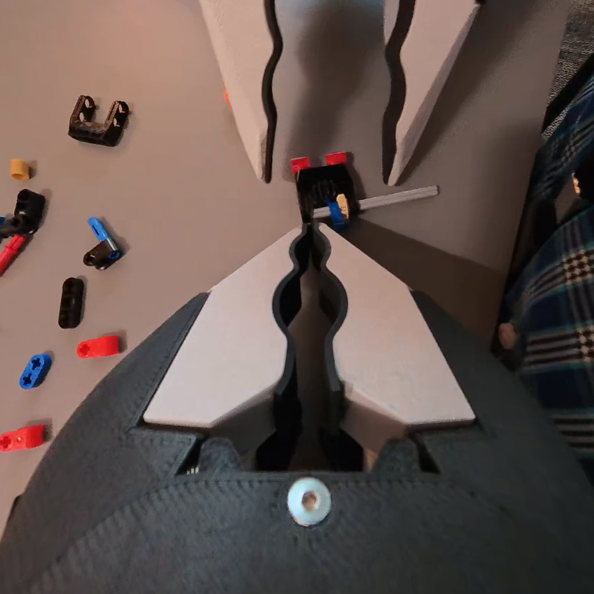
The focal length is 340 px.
Estimate the camera's range to the spot at pixel (133,29). Measure in cm. Roughly is fine. Digits only.
Answer: 18
i need the depth for the table at (79,8)
Measure in cm. Roughly is fine. Digits only.
Answer: 19
Work out how far the red connector at (99,346) is from the camera's viewpoint. Measure in cm. Roughly is fine. Digits only.
Answer: 15
Give the depth of the grey axle at (399,196) relative to the camera. Measure in cm. Roughly is fine. Digits only.
Answer: 14
what is distance of the small black lego assembly at (325,190) to the camera
Measure in cm. Roughly is fine. Digits only.
Answer: 14
what is distance between the small black lego assembly at (325,190) and the red connector at (99,346)
Measure in cm. Roughly is fine. Digits only.
Answer: 12
